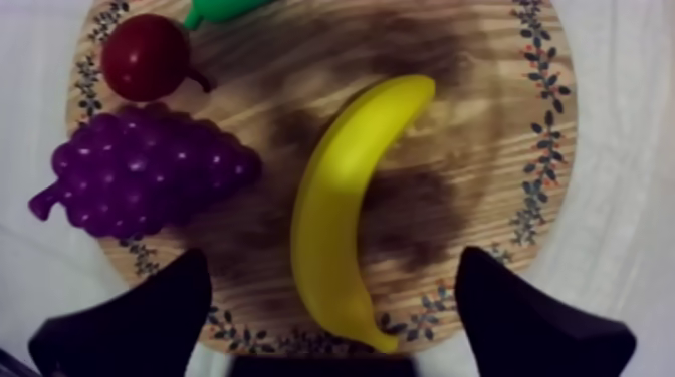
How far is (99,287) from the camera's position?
0.732 feet

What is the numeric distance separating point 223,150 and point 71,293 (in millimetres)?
174

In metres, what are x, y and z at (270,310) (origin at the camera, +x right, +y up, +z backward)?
(-0.045, -0.070, -0.216)

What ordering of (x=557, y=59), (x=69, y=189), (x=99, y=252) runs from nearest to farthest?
(x=69, y=189) < (x=557, y=59) < (x=99, y=252)

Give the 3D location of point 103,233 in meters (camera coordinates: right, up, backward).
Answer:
(-0.125, -0.022, -0.170)

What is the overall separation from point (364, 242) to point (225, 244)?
79 mm

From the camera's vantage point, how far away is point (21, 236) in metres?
0.217

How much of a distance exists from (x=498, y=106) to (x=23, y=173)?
1.043ft

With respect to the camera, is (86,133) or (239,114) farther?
(239,114)

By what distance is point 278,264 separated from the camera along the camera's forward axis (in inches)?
8.48

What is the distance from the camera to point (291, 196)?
8.28 inches

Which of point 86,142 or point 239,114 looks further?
point 239,114

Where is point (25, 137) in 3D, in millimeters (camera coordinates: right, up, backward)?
(-229, 37, -205)

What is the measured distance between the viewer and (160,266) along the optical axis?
21.2 cm

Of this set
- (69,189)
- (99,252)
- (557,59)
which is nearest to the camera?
(69,189)

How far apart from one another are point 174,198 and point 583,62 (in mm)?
245

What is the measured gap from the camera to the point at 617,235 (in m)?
0.221

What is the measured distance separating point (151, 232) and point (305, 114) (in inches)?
3.99

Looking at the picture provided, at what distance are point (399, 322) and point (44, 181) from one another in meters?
0.254

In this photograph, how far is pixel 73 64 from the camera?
0.190 metres

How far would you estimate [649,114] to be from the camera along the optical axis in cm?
20.7

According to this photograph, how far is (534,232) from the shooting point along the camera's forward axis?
205mm

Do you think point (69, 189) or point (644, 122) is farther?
point (644, 122)
